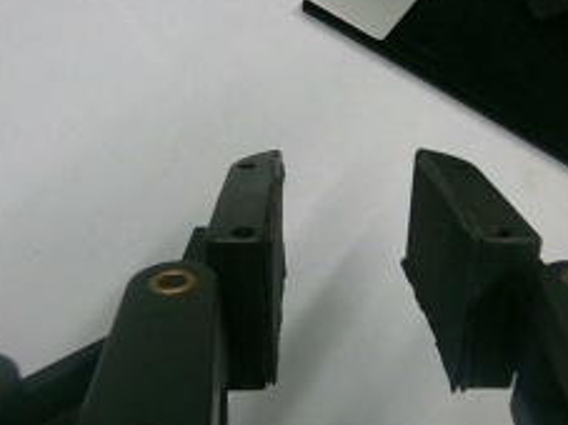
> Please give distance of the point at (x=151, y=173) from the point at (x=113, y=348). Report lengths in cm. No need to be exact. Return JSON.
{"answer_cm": 9}
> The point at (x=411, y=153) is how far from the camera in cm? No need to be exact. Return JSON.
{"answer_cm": 16}
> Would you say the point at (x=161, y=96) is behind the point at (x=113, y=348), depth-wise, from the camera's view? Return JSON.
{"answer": true}
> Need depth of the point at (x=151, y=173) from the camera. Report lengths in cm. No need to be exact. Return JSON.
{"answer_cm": 15}
